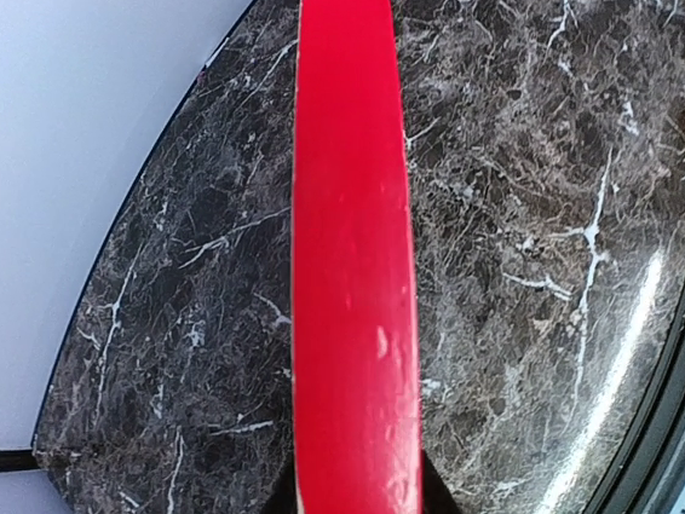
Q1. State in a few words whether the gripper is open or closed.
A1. Can't tell from this view

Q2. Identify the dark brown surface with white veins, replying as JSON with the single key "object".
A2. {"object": "marble-patterned surface"}

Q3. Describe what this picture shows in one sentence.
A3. A long, glossy red object extends down the middle of the view in front of a dark brown marble-patterned surface with white veins, with a pale area at the left and a curved dark edge at the lower right.

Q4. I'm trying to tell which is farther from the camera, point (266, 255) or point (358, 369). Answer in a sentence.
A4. Looking at point (266, 255) and point (358, 369), the one further back is point (266, 255).

